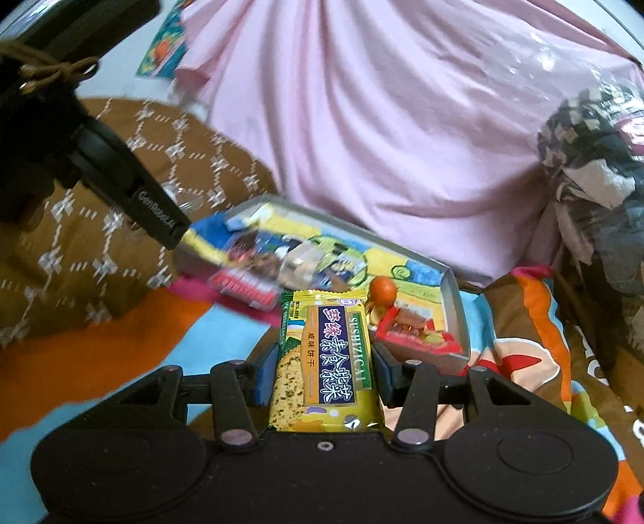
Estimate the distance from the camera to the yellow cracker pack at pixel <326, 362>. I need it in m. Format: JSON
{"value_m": 0.126}
